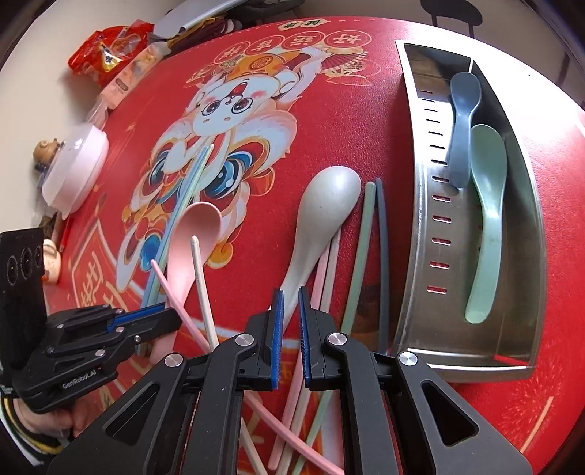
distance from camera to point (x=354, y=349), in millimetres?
71 mm
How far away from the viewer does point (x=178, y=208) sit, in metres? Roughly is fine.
0.20 m
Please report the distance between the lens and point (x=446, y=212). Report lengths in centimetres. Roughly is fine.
13 cm
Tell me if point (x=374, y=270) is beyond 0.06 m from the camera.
yes
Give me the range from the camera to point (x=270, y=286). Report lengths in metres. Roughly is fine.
0.15 m
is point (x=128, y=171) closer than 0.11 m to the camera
no
